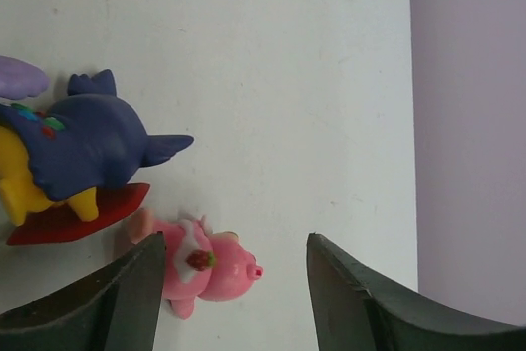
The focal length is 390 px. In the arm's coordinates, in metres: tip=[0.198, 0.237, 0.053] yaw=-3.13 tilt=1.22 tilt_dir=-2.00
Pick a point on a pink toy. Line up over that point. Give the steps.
Pink toy: pixel (204, 264)
Where the gripper would land: (201, 244)
Offset right in the picture ~ -0.002 m
Offset up in the picture ~ -0.008 m
Picture right, in the arm's axes = (cos(yaw), sin(yaw)) = (cos(-3.13), sin(-3.13)) = (-1.000, -0.012)
Picture up, in the arm's axes = (-sin(yaw), cos(yaw)) = (0.012, -1.000)
Move = offset right * picture right + offset up * picture up = -0.002 * (-1.000, -0.012) + (-0.008) * (0.012, -1.000) = (0.002, 0.008) m
New position = tip + move = (0.198, 0.237) + (0.002, 0.008) = (0.200, 0.245) m
Length of the move = sqrt(0.002**2 + 0.008**2) = 0.008 m
Lined up to begin with (within 0.02 m)? 0.008 < 0.02, so yes
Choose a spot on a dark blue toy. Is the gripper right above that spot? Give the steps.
Dark blue toy: pixel (75, 162)
Where the gripper would land: (201, 244)
Offset right in the picture ~ -0.061 m
Offset up in the picture ~ 0.024 m
Picture right, in the arm's axes = (cos(yaw), sin(yaw)) = (cos(-3.13), sin(-3.13)) = (-1.000, -0.012)
Picture up, in the arm's axes = (-sin(yaw), cos(yaw)) = (0.012, -1.000)
Move = offset right * picture right + offset up * picture up = -0.061 * (-1.000, -0.012) + 0.024 * (0.012, -1.000) = (0.061, -0.023) m
New position = tip + move = (0.198, 0.237) + (0.061, -0.023) = (0.259, 0.214) m
Length of the move = sqrt(0.061**2 + (-0.023)**2) = 0.065 m
Lined up (within 0.02 m)? 0.065 >= 0.02, so no
